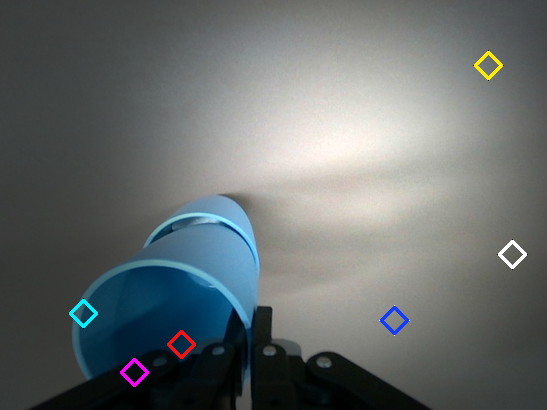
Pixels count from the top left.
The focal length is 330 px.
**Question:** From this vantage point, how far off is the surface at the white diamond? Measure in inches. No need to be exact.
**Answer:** 13 in, roughly.

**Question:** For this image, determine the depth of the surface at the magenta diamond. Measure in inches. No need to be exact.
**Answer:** I'd estimate 4 in.

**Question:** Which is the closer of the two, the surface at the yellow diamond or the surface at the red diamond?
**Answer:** The surface at the red diamond is the nearer one.

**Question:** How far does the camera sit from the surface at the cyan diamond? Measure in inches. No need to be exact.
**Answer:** I'd estimate 5 in.

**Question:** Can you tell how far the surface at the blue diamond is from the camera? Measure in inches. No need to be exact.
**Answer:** 14 in.

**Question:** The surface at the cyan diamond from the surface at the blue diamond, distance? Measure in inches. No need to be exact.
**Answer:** Around 12 in.

